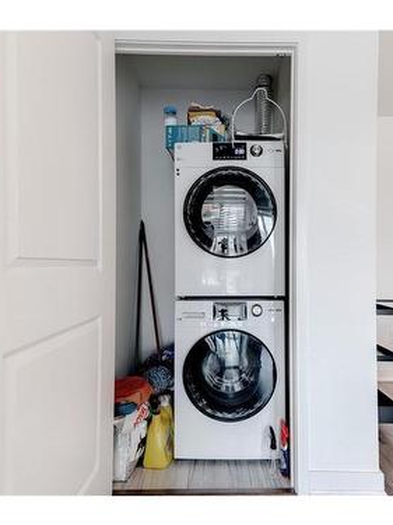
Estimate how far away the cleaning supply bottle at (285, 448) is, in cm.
175.2
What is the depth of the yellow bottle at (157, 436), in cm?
185.6
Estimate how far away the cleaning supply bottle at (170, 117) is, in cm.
222.1
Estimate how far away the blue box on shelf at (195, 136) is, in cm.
204.6
